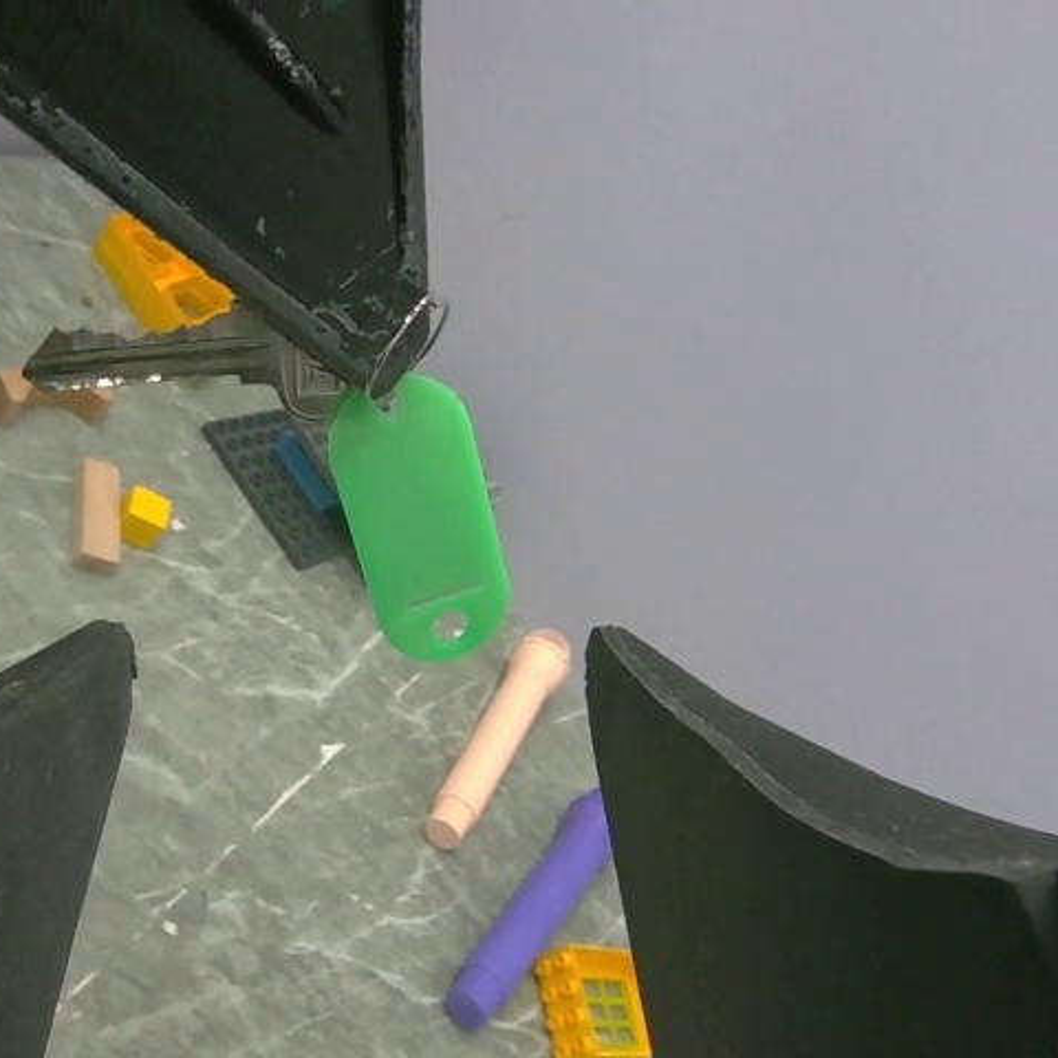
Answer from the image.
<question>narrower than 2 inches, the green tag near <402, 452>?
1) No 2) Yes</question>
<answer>2</answer>
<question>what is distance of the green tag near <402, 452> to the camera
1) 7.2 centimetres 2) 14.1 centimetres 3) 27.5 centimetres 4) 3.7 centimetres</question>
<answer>2</answer>
